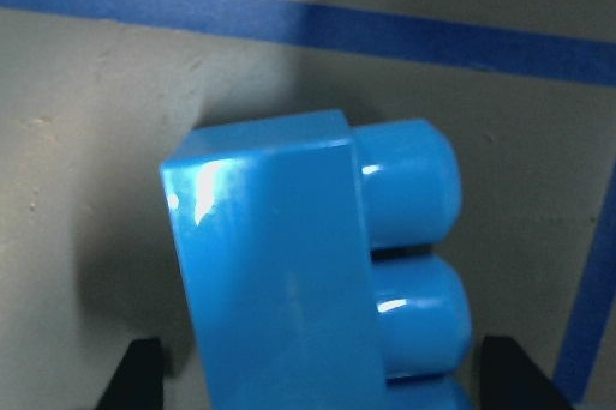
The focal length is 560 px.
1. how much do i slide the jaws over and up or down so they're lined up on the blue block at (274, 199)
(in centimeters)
left by 1.3cm / up by 5.4cm
